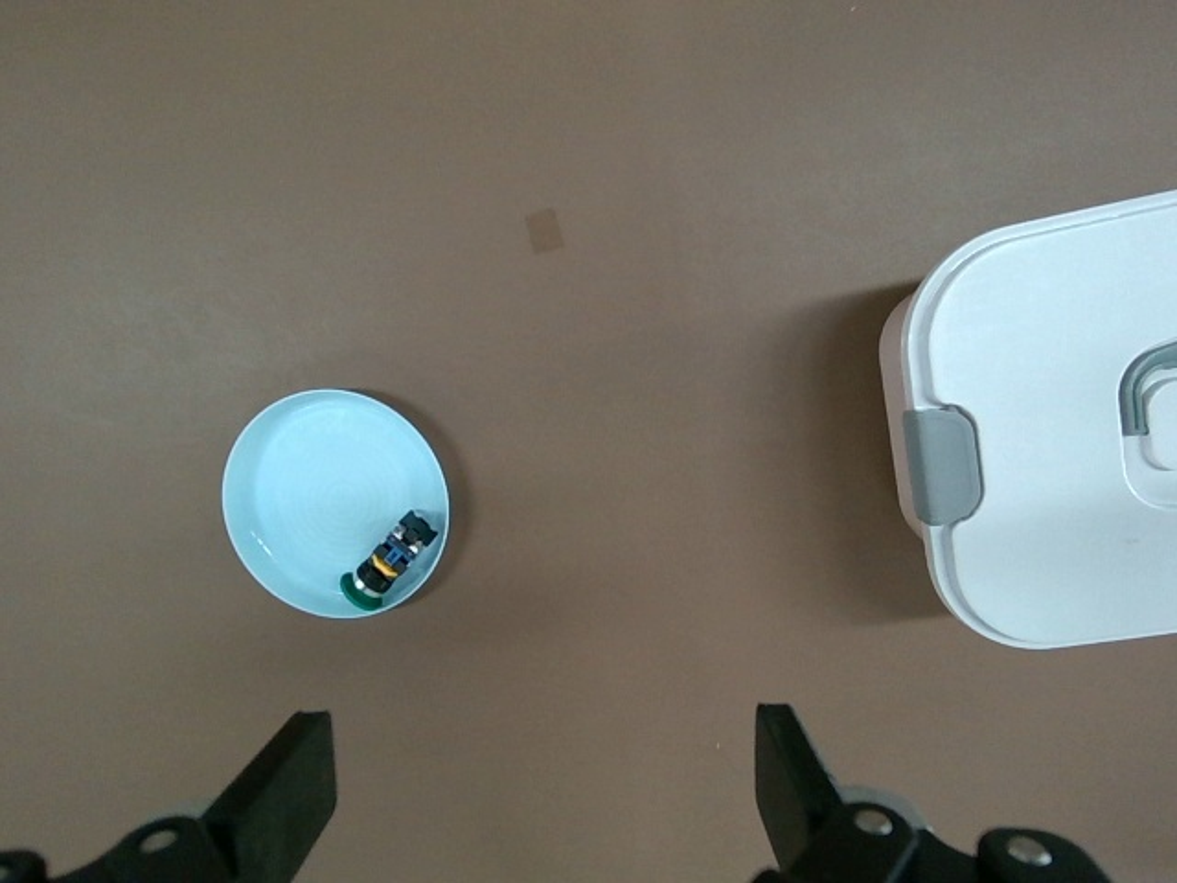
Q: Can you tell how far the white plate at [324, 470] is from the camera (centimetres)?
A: 57.4 cm
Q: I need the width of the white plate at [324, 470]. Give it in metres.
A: 0.184 m
